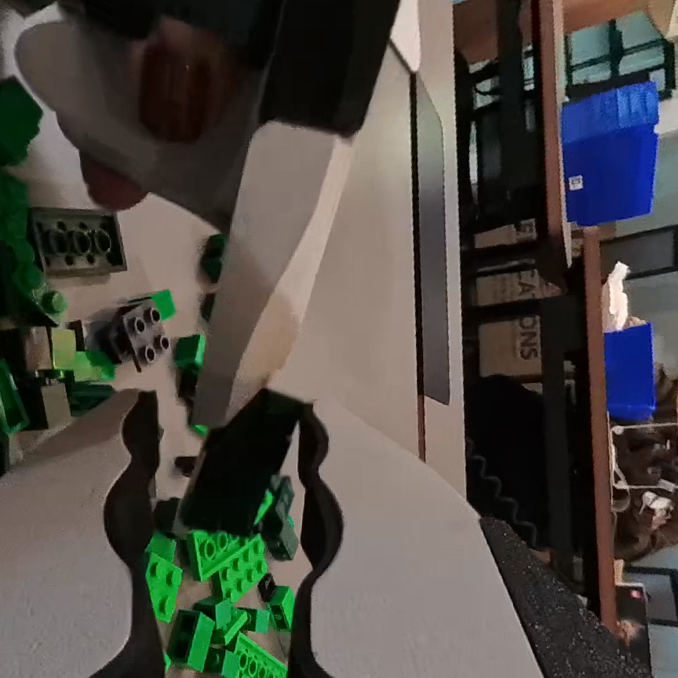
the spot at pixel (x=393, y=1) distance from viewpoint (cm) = 10
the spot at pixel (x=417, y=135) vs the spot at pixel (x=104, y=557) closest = spot at pixel (x=104, y=557)
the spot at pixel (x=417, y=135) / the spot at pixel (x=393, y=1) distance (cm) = 46
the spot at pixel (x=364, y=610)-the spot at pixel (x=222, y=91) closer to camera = spot at pixel (x=364, y=610)
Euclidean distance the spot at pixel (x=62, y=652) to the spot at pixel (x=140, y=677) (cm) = 1
